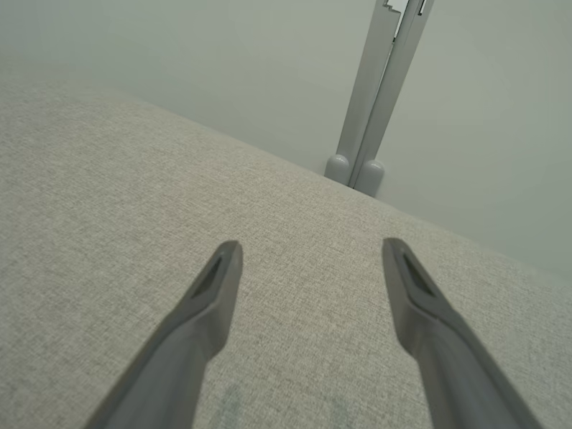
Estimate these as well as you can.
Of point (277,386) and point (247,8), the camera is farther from point (247,8).
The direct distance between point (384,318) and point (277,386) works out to 7.3 cm.
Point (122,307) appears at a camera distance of 17.2 cm.
